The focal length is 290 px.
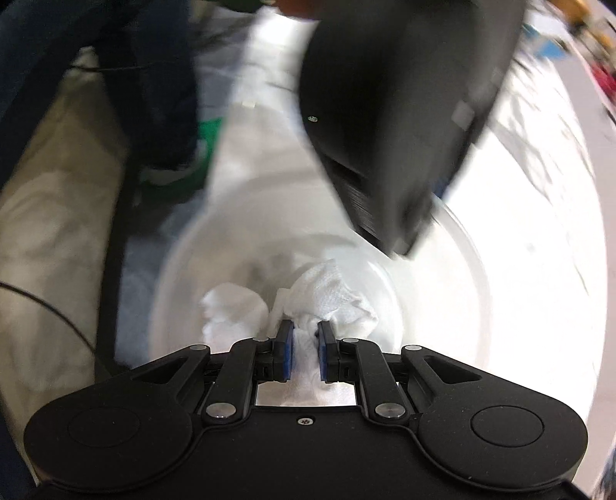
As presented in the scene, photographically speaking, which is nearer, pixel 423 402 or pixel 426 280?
pixel 423 402

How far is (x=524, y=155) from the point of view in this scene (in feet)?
0.78

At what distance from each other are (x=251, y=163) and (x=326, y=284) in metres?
0.09

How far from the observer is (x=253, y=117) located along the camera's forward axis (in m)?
0.18

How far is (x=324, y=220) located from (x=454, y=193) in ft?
0.38

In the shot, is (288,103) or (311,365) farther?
(288,103)

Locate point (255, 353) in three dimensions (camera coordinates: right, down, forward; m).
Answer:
(-0.017, 0.032, 0.093)

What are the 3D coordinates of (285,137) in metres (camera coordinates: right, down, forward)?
(-0.014, -0.082, 0.181)

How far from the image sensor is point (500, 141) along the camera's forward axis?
0.23 m

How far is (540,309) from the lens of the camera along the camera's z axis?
21.6cm

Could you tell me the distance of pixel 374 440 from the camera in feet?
0.15

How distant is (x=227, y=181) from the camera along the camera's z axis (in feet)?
0.57

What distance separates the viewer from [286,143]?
0.18m

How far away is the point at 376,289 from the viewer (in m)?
0.18

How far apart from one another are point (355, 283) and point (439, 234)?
78 millimetres

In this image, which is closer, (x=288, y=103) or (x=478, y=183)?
(x=288, y=103)

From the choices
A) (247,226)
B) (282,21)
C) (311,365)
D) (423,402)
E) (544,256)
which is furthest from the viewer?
(544,256)

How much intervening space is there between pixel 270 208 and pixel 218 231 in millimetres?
35

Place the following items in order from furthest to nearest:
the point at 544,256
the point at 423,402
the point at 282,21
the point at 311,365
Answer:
the point at 544,256 → the point at 282,21 → the point at 311,365 → the point at 423,402

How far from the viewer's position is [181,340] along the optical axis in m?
0.15

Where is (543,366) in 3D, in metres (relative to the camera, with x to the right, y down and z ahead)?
(0.250, 0.113, 0.212)

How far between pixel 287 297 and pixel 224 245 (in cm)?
5.5

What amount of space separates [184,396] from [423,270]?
0.17 m
